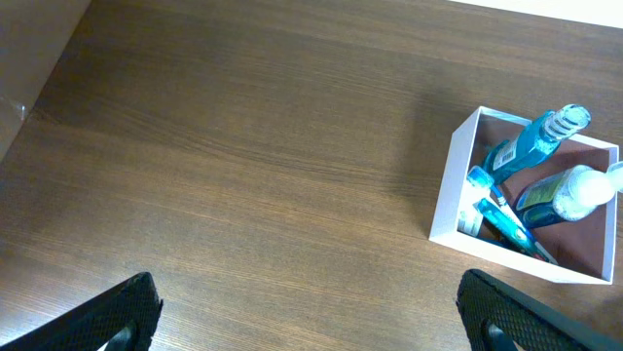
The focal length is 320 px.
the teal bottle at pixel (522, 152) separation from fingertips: 41.9 centimeters.
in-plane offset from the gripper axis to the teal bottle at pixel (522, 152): 27.1 centimeters to the right, 8.0 centimeters down.
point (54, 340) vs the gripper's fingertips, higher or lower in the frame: Lower.
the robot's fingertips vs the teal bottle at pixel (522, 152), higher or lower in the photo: Lower.
